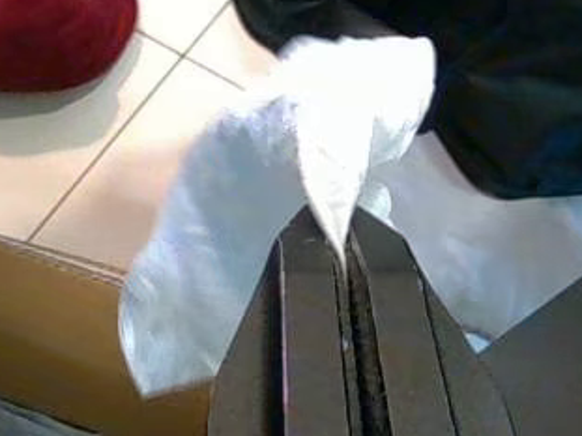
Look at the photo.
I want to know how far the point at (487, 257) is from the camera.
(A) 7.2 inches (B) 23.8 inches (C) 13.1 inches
B
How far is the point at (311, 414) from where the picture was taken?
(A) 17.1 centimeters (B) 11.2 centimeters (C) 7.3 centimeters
C
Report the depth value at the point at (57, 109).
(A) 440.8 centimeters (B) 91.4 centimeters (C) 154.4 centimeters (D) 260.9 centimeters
B
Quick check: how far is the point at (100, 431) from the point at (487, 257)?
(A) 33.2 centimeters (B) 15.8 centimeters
A
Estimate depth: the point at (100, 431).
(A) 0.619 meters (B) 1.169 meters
A
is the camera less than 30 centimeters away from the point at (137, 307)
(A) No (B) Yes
B
